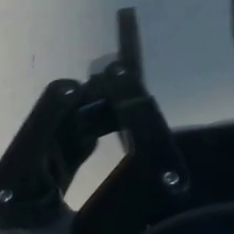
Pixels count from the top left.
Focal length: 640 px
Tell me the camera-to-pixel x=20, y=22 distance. 0.471m
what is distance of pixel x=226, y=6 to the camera 0.523m
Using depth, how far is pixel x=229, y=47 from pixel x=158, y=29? 0.068m
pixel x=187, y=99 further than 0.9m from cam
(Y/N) N
